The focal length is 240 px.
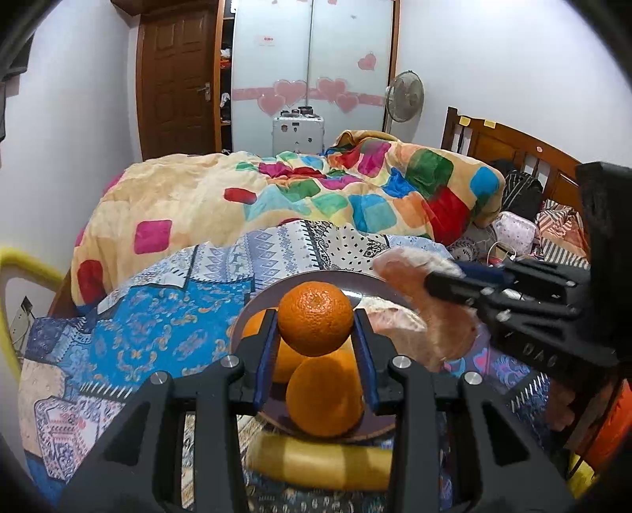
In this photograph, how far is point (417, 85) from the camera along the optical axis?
136.6 cm

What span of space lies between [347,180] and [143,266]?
22.98 inches

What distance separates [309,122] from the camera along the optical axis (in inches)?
58.82

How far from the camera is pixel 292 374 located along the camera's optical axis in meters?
0.145

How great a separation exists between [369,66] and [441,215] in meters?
1.878

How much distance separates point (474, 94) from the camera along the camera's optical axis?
41.64 inches

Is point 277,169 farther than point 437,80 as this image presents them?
No

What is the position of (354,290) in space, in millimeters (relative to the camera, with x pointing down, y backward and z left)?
(41, -276, -43)

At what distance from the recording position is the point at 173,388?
0.060 meters

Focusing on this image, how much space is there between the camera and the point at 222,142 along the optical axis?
1743 mm

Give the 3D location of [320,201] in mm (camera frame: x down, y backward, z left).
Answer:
(-128, -579, -8)

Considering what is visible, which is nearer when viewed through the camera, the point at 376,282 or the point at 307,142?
the point at 376,282

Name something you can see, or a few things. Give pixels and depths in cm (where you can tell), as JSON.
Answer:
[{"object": "small round orange tangerine", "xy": [315, 318], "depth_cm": 10.1}, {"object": "dark round plate", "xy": [251, 309]}]

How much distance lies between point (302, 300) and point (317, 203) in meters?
0.493

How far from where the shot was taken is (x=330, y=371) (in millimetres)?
135

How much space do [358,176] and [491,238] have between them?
546 millimetres

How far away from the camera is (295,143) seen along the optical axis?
1555mm

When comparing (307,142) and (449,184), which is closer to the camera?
(449,184)
